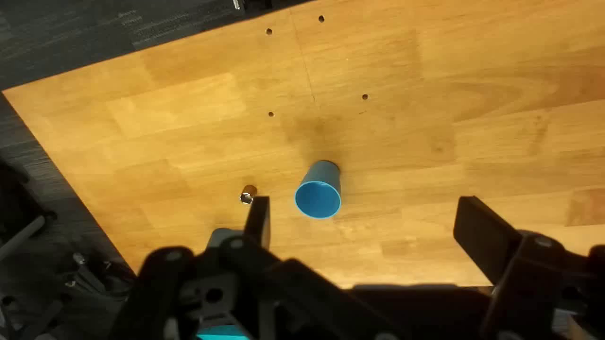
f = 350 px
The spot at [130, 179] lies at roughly 0.744 metres from the camera.
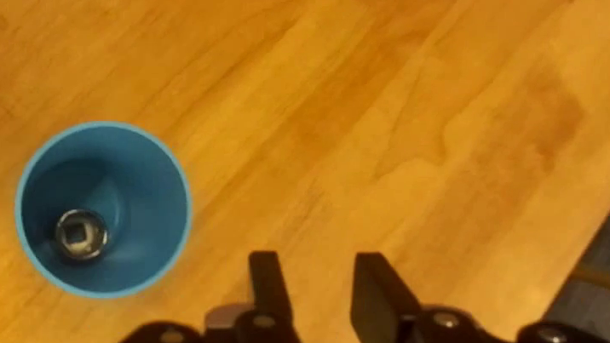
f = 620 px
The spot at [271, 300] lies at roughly 0.136 metres from the camera.
